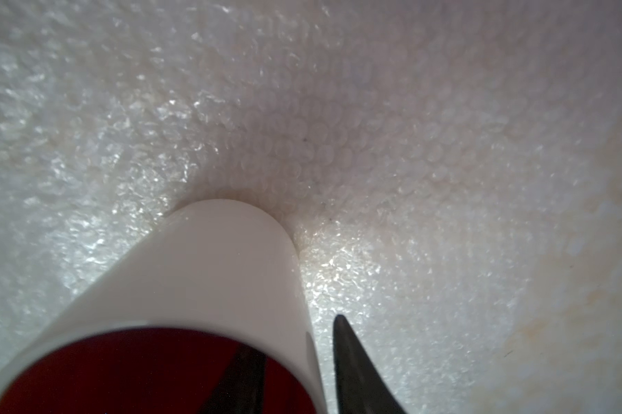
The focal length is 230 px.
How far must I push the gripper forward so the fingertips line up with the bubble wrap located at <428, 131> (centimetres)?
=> 6.3 cm forward.
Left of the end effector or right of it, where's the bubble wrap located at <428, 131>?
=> Going by the photo, right.
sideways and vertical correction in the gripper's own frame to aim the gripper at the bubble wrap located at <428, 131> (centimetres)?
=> It's 6.7 cm right and 6.4 cm up in the gripper's frame.
